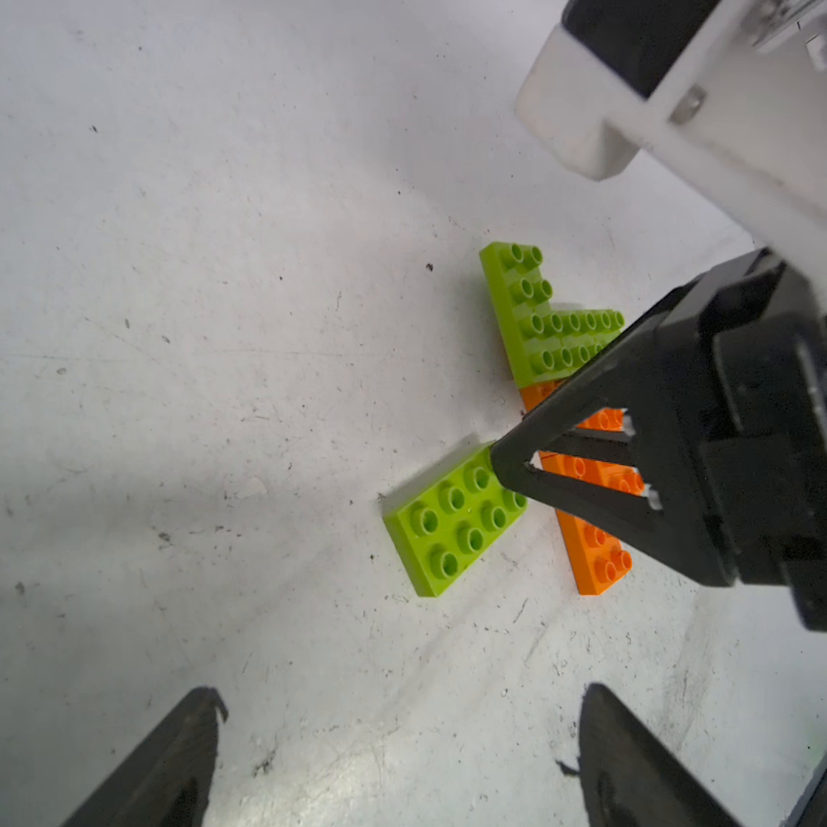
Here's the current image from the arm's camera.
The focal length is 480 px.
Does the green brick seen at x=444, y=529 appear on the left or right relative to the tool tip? Right.
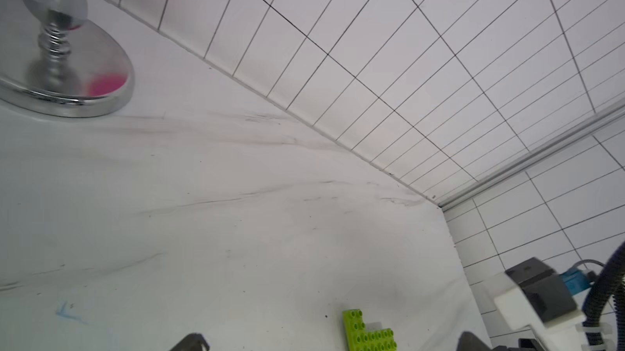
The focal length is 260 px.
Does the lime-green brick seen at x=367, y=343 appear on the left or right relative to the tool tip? Right.
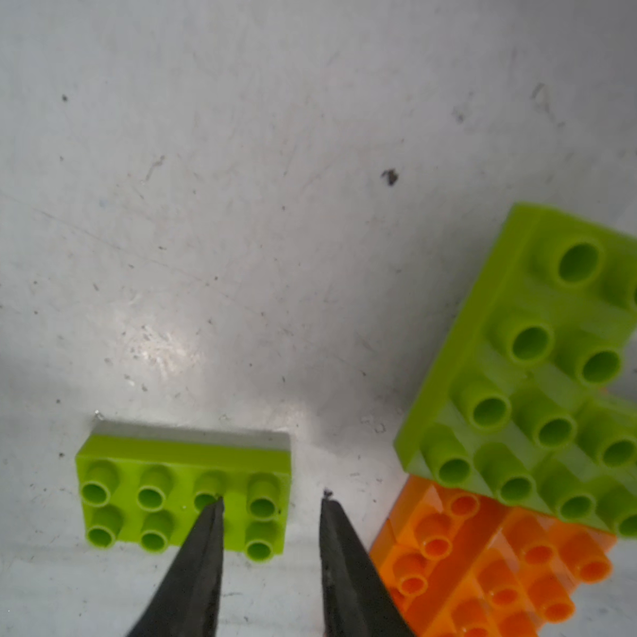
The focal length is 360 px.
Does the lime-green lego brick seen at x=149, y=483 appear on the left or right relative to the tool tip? Left.
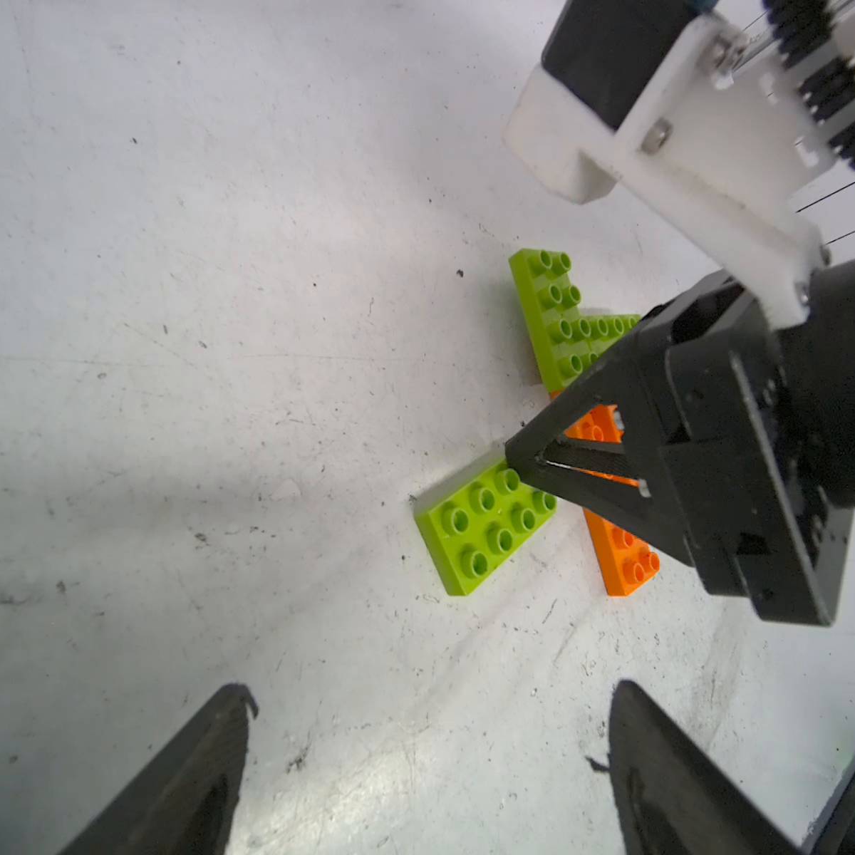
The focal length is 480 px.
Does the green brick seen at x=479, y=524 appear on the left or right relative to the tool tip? Right.
